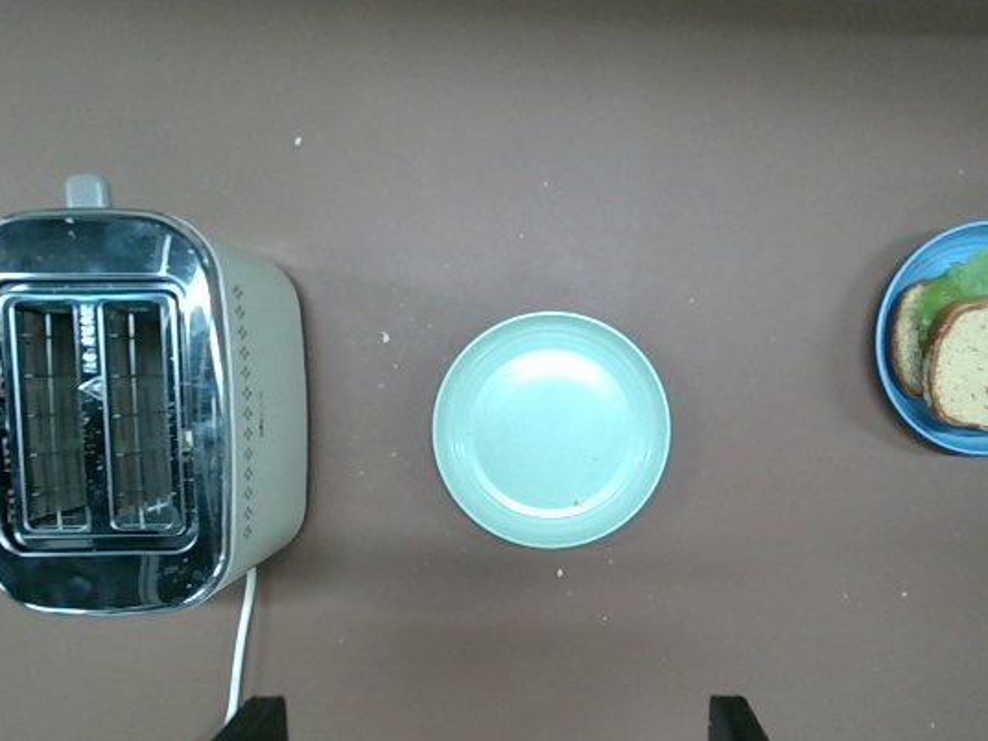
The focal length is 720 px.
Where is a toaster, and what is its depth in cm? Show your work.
Position in the image: (131, 345)
Edges: (128, 210), (144, 610)
Size in the image = √((144 − 128)² + (610 − 210)²) = 400 px
Actual size ≈ 24.2 cm
Distance from the camera = focal length × actual size / size in the image = 720 × 24.2 / 400 = 43.6 cm
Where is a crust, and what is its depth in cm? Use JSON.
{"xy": [955, 308], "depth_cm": 56.1}
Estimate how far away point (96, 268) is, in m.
0.42
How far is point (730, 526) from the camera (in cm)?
63.1
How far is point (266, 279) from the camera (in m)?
0.52
